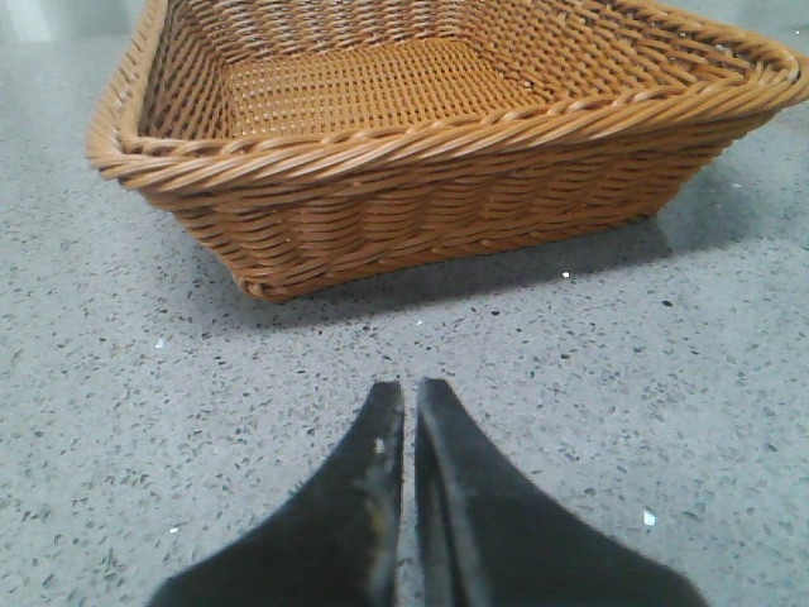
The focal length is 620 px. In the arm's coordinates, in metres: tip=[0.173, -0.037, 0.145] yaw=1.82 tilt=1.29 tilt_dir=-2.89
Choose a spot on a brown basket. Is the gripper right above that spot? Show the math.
Brown basket: pixel (333, 142)
Spot straight below the gripper: (402, 568)
Error right in the image ≈ -0.019 m
Error up in the image ≈ 0.087 m
Image right, in the arm's axes = (cos(yaw), sin(yaw)) = (cos(1.82), sin(1.82)) = (-0.247, 0.969)
Image up, in the arm's axes = (-sin(yaw), cos(yaw)) = (-0.969, -0.247)
Move = error right × image right + error up × image up = -0.019 × (-0.247, 0.969) + 0.087 × (-0.969, -0.247) = (-0.080, -0.040) m
New position = tip + move = (0.173, -0.037) + (-0.080, -0.040) = (0.093, -0.077) m
Length of the move = √((-0.080)² + (-0.040)²) = 0.089 m
Lined up (within 0.02 m)? 0.089 ≥ 0.02, so no
